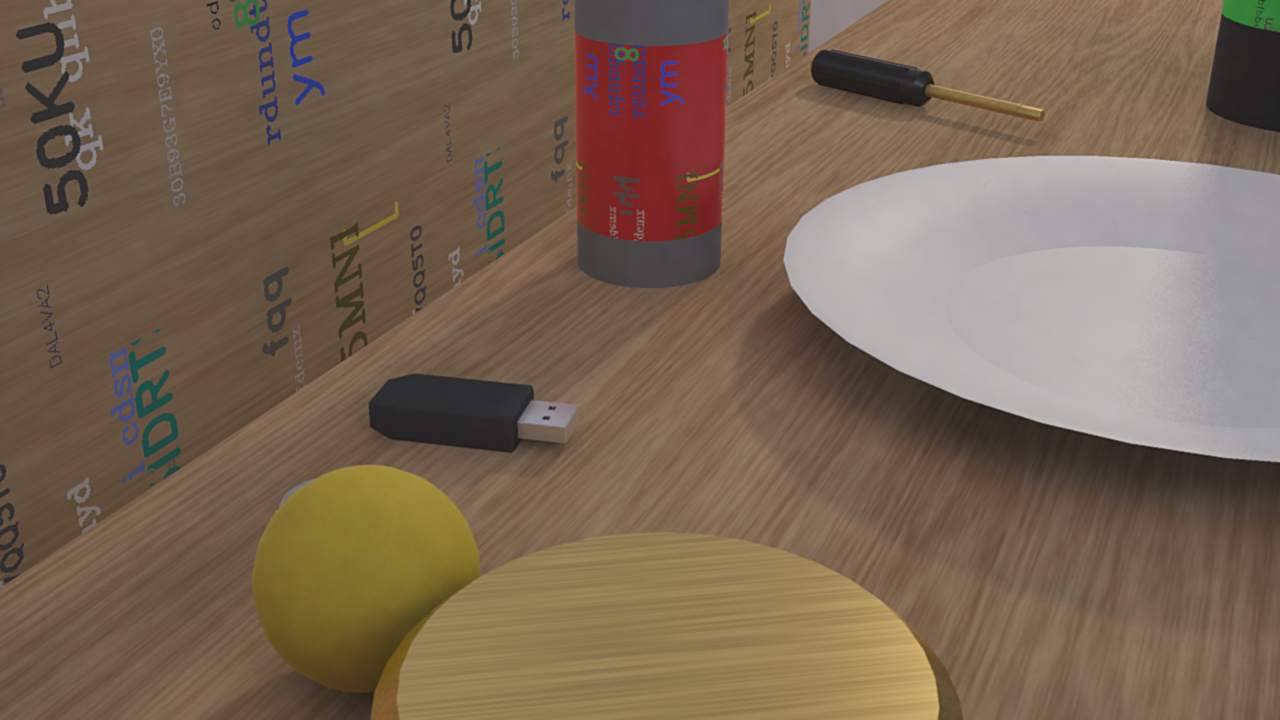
Relative to the camera, the USB stick at (467,413) sits at a depth of 337 mm.
In this photo, of the ball at (357,571) and the screwdriver at (900,83), the one closer to the camera is the ball.
The distance from the camera to the spot at (572,587) comes out to 227 mm.
